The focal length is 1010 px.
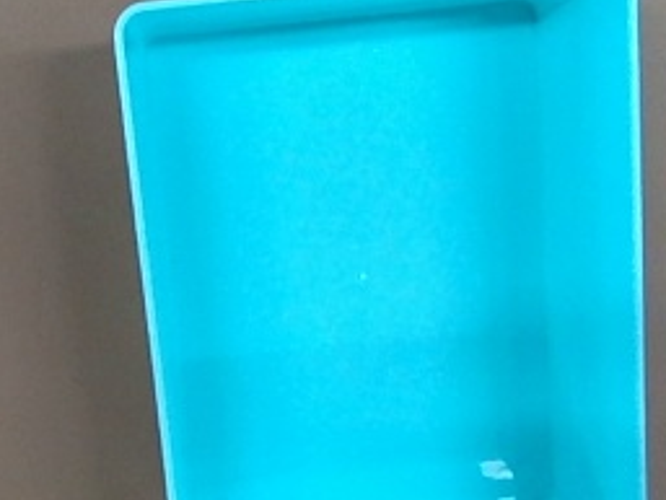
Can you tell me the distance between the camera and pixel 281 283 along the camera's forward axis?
585mm

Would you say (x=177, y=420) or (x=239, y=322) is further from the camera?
(x=239, y=322)

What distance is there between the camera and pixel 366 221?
58.8 centimetres

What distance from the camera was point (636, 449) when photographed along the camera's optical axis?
532 millimetres

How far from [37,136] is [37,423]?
16.9 centimetres

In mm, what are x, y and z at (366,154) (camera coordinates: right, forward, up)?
(18, 581, 54)

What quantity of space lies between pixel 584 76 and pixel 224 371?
25.5cm

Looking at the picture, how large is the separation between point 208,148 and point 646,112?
0.825 feet

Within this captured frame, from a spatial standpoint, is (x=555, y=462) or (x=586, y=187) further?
(x=555, y=462)

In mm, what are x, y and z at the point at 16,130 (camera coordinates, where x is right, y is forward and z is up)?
(-177, 546, 67)

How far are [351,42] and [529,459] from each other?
27.3cm

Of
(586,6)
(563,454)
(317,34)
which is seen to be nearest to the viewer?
(586,6)

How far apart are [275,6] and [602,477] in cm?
31.0

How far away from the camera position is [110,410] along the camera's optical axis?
579 millimetres

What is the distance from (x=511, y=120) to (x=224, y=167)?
0.545 feet

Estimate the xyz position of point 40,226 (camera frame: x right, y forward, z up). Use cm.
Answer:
(-16.7, 55.6, 1.4)

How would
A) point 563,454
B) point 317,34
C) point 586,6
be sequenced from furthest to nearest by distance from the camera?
point 563,454
point 317,34
point 586,6

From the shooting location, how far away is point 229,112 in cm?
56.4

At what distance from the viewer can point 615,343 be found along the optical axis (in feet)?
1.773

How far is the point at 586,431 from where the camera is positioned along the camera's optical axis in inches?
22.92

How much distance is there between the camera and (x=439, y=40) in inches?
22.72

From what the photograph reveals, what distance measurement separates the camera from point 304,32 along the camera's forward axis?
1.848 feet

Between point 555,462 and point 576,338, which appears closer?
point 576,338
